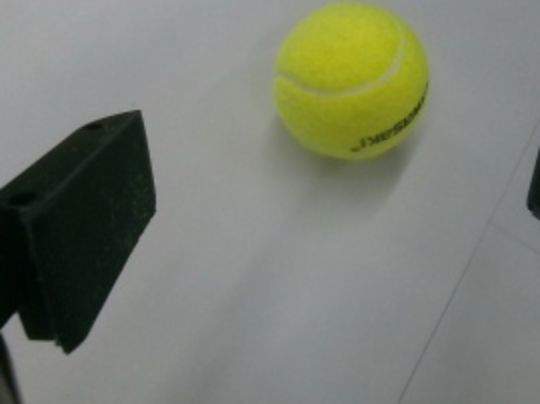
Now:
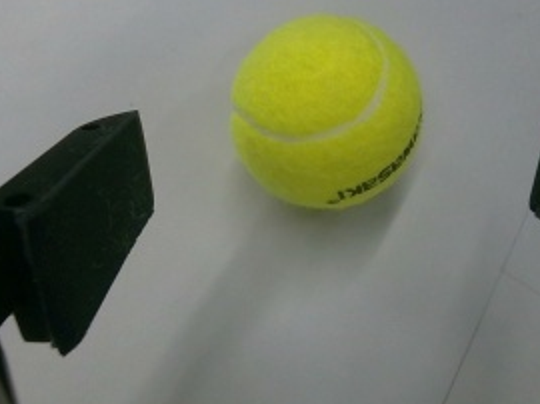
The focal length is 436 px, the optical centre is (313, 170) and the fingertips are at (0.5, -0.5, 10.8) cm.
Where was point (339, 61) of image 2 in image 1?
[366, 34]
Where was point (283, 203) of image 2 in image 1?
[312, 153]
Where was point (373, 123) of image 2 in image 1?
[391, 83]
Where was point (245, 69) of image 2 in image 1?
[289, 41]
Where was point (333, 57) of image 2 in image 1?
[361, 30]
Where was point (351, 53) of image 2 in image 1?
[375, 28]
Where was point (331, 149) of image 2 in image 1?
[358, 102]
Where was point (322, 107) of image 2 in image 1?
[353, 68]
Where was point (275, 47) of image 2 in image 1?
[314, 23]
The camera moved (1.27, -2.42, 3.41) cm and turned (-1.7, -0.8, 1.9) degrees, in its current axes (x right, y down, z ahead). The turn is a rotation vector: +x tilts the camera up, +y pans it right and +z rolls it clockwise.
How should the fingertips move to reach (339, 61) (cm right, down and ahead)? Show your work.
In image 1: (366, 34)
Lens distortion: small
Corrected for the turn = (366, 34) rotated by (1.7, 0.8, -1.9) degrees = (368, 18)
Parallax in y = 18 - 61 = -43 px
Pixels from centre = 18 - 170 = -152 px
Depth = (focal length * move down - pixels from centre * move ahead) / parallax = (436 * (-2.42) - (-152) * 3.41) / (-43) = (-1055.12 - (-518.32)) / (-43) = -536.8 / (-43) = 12.5 cm
Right of the camera = (x - centre x) * depth / focal length = (339 - 313) * 12.5 / 436 = 0.7 cm
Down from the camera = (y - centre y) * depth / focal length = (61 - 170) * 12.5 / 436 = -3.1 cm
Offset = (right, down, depth) - fingertips = (0.7, -3.1, 12.5) - (0.5, -0.5, 10.8) = (0.2, -2.6, 1.7) cm
If I closed now, would that point be between the fingertips? no
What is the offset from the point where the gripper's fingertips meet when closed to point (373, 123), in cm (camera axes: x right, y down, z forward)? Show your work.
In image 1: (391, 83)
Lens distortion: small
Corrected for the turn = (391, 83) rotated by (1.7, 0.8, -1.9) degrees = (395, 67)
Parallax in y = 67 - 123 = -56 px
Pixels from centre = 67 - 170 = -103 px
Depth = (focal length * move down - pixels from centre * move ahead) / parallax = (436 * (-2.42) - (-103) * 3.41) / (-56) = (-1055.12 - (-351.23)) / (-56) = -703.89 / (-56) = 12.6 cm
Right of the camera = (x - centre x) * depth / focal length = (373 - 313) * 12.6 / 436 = 1.7 cm
Down from the camera = (y - centre y) * depth / focal length = (123 - 170) * 12.6 / 436 = -1.4 cm
Offset = (right, down, depth) - fingertips = (1.7, -1.4, 12.6) - (0.5, -0.5, 10.8) = (1.2, -0.9, 1.8) cm
If I closed now, would that point be between the fingertips? no
